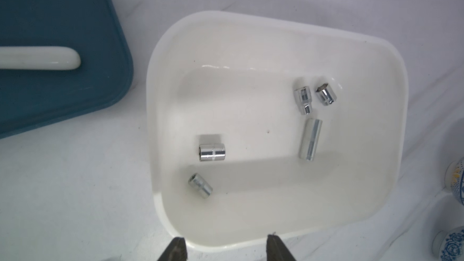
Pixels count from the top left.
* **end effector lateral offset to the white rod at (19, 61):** left: 5.7 inches
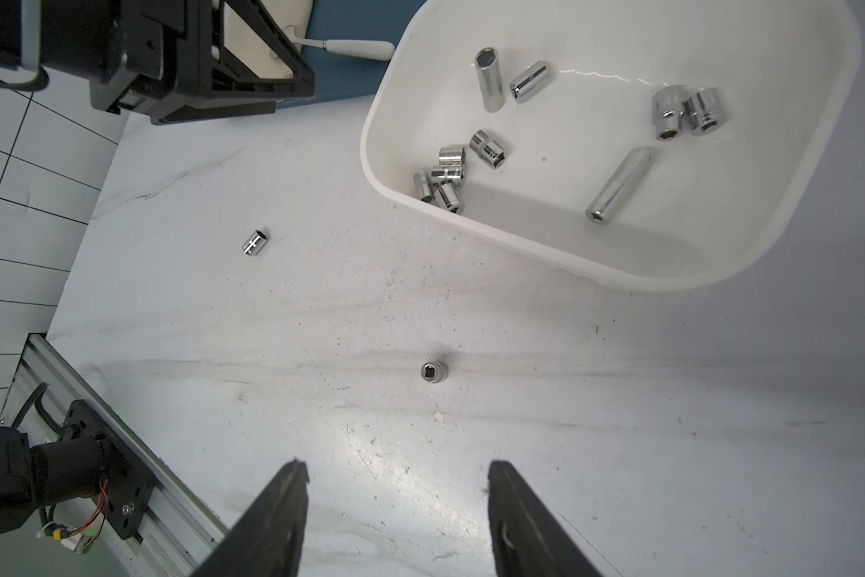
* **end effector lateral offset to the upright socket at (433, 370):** right: 1.0 inches
